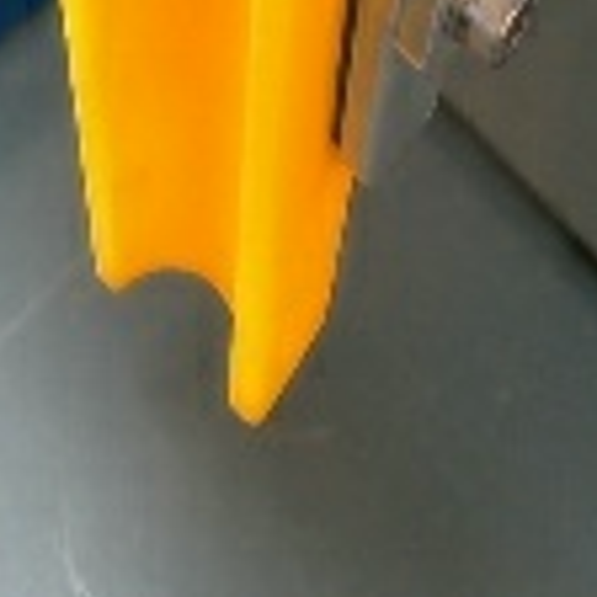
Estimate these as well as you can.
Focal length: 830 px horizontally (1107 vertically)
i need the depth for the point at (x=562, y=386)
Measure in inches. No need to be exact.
10 inches.

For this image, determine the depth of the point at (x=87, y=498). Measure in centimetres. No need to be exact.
I'd say 22 centimetres.

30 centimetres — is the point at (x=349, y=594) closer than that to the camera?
yes

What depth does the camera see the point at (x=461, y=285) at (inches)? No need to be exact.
Somewhere near 10 inches.

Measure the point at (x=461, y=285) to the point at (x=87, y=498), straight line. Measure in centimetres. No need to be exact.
That's roughly 12 centimetres.

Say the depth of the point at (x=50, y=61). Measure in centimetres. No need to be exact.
Around 27 centimetres.

